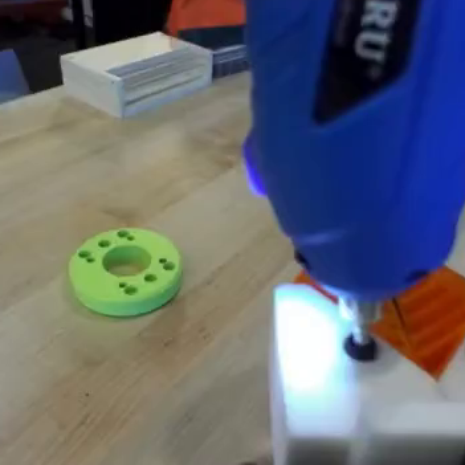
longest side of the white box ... 0.215 m
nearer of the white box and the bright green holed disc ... the bright green holed disc
